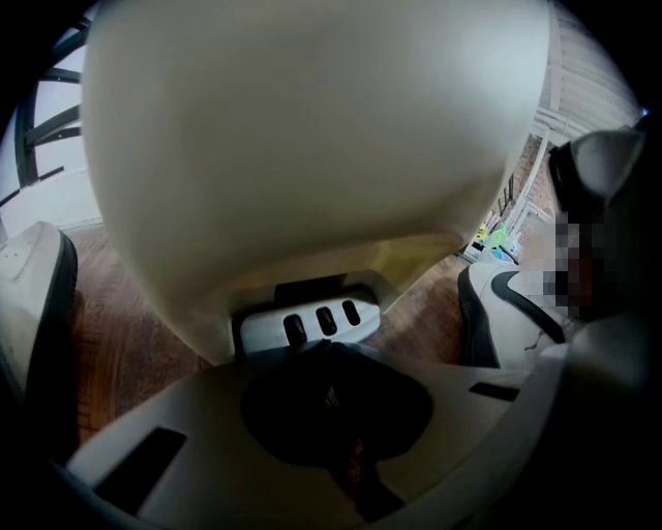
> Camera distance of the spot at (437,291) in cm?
25.9 cm
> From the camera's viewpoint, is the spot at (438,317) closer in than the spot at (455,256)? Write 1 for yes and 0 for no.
1
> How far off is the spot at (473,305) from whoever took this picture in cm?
19.2 cm
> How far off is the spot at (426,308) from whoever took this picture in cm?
21.4 cm
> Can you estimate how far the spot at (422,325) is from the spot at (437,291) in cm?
10.7 cm
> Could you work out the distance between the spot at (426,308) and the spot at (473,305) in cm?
7.9 cm
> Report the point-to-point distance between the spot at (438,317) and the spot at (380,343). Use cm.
12.0 cm
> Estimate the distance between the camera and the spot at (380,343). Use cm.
15.6 cm
